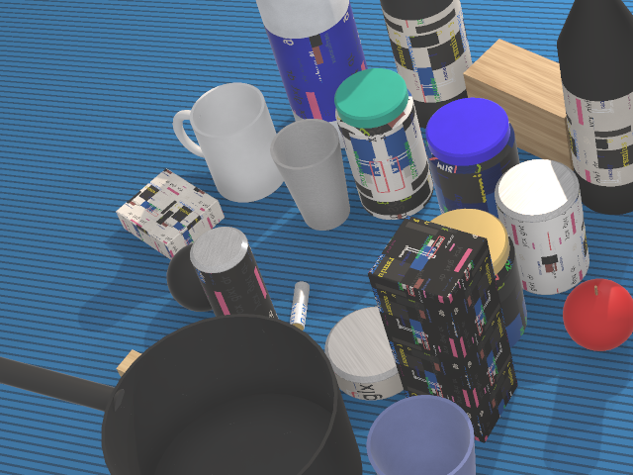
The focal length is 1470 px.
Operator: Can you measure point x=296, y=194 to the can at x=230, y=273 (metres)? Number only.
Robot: 0.17
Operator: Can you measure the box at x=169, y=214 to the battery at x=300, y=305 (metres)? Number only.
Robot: 0.19
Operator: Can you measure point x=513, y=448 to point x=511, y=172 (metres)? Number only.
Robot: 0.24
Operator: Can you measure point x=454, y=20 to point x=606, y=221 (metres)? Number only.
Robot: 0.24
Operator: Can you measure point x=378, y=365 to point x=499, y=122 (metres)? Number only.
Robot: 0.24
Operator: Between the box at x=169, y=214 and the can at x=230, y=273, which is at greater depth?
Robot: box
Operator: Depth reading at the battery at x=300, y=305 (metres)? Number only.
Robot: 1.39
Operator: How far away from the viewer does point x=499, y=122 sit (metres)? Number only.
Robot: 1.32
